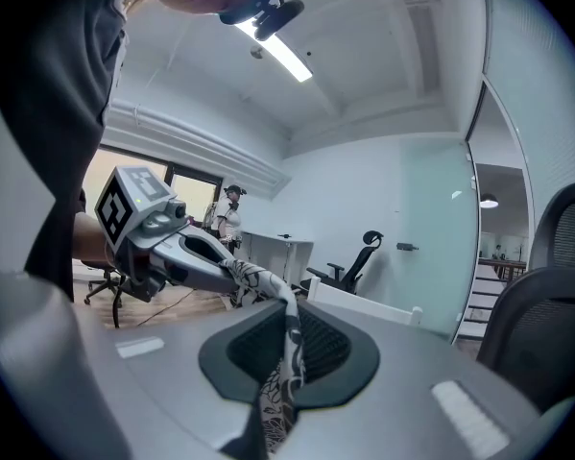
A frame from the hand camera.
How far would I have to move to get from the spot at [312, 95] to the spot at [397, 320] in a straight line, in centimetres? The distance is about 315.8 centimetres.
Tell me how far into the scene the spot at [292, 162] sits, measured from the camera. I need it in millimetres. Looks like 2839 millimetres.
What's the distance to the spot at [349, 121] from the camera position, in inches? It's roughly 80.0 inches from the lens.
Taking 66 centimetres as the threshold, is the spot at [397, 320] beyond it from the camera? no
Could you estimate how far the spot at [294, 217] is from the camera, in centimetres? Roughly 261.3 centimetres from the viewpoint.
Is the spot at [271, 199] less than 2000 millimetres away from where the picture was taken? no
